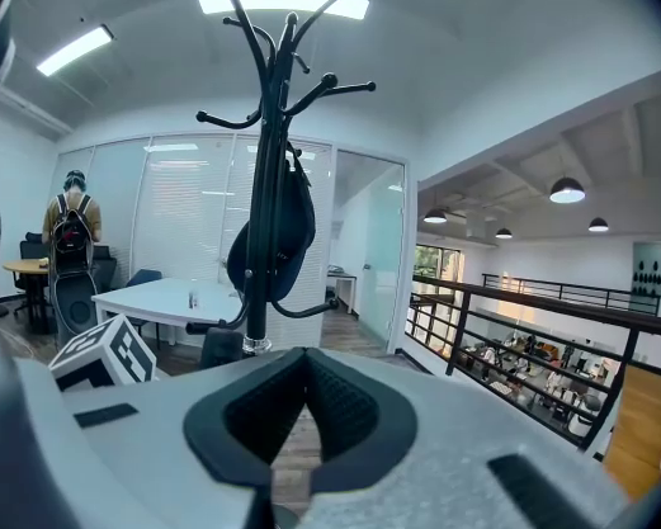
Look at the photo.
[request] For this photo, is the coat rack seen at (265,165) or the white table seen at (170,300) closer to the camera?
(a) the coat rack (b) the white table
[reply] (a)
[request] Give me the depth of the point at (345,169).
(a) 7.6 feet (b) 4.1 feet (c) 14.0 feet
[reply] (a)
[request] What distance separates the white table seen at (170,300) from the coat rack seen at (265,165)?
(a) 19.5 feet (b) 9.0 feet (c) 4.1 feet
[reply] (c)
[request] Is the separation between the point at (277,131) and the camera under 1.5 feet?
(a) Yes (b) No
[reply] (a)
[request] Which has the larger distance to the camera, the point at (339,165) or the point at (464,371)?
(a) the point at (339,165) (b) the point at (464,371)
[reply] (a)
